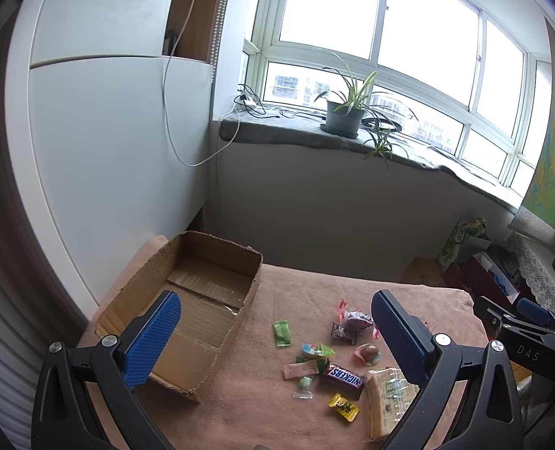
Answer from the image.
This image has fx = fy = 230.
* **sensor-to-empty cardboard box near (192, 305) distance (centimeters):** 33.5
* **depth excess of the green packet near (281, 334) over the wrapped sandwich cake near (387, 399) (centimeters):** 11.1
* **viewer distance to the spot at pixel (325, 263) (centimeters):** 98.6
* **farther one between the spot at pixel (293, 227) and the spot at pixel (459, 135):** spot at pixel (459, 135)
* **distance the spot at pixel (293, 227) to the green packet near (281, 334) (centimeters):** 59.7
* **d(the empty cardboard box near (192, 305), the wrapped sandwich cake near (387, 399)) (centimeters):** 33.0
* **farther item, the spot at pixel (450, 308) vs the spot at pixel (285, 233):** spot at pixel (285, 233)
